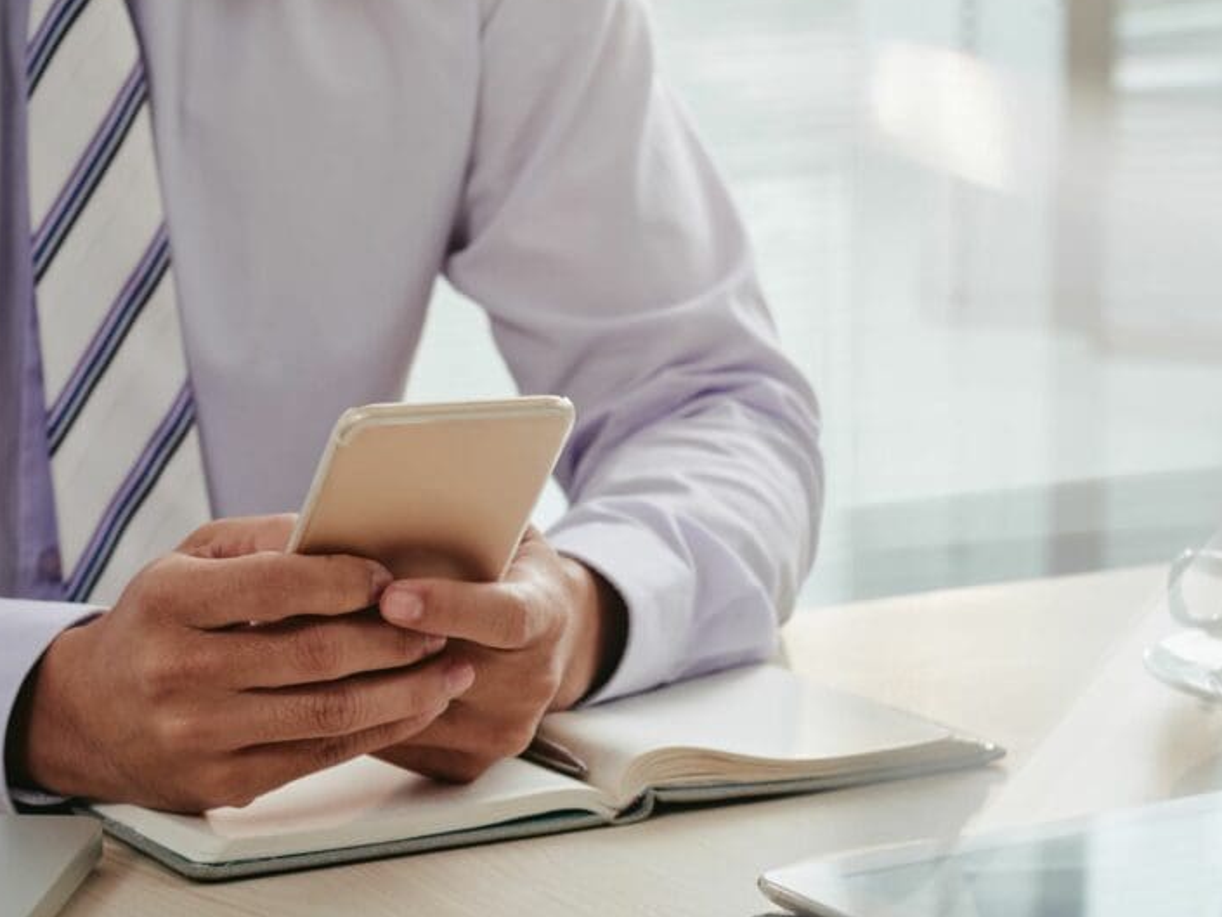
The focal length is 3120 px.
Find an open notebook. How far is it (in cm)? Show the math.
Location: (541, 801)
Opposite edges: (122, 836), (1002, 751)
Size in the image = √((1002 - 122)² + (836 - 751)²) = 884 px
Actual size ≈ 28.0 cm
Depth = focal length · actual size / size in the image = 3120 · 28.0 / 884 = 98.8 cm
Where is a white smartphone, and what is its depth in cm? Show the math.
Location: (434, 484)
Opposite edges: (295, 524), (569, 432)
Size in the image = √((569 - 295)² + (524 - 432)²) = 289 px
Actual size ≈ 8.6 cm
Depth = focal length · actual size / size in the image = 3120 · 8.6 / 289 = 92.8 cm
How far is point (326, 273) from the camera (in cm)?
135.4
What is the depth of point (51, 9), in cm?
124.9
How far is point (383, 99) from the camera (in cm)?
134.6
